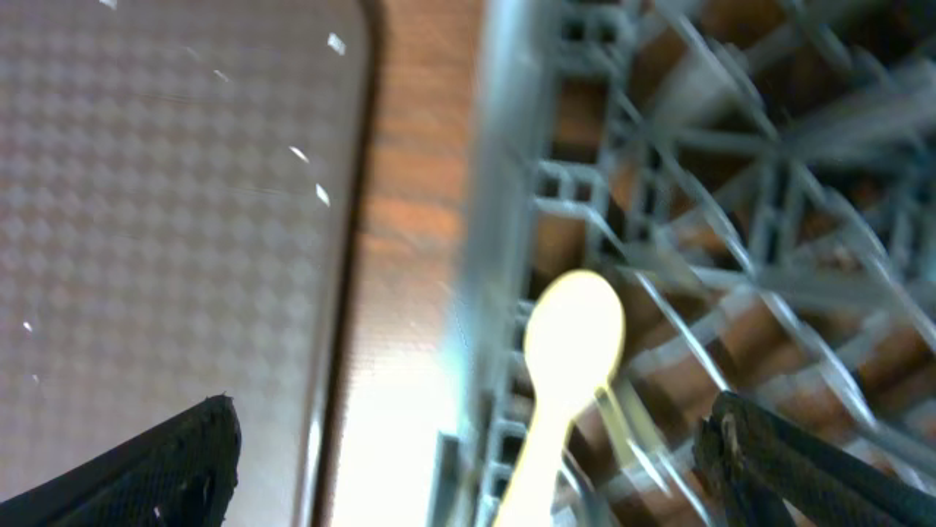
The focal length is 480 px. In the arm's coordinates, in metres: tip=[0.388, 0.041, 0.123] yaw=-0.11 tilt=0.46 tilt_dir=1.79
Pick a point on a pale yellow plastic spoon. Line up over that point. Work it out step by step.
Pale yellow plastic spoon: pixel (574, 341)
Spot straight below the gripper: (487, 382)
Offset right in the image ≈ 0.028 m
Offset up in the image ≈ 0.005 m
Image right, in the arm's axes = (cos(yaw), sin(yaw)) = (cos(-0.11), sin(-0.11)) = (0.994, -0.110)
Image up, in the arm's axes = (-sin(yaw), cos(yaw)) = (0.110, 0.994)
Move = offset right * image right + offset up * image up = 0.028 * (0.994, -0.110) + 0.005 * (0.110, 0.994) = (0.028, 0.002) m
Target = tip + move = (0.388, 0.041) + (0.028, 0.002) = (0.416, 0.043) m
Distance to move = sqrt(0.028^2 + 0.002^2) = 0.028 m
Already lined up (within 0.02 m)? 0.028 >= 0.02, so no
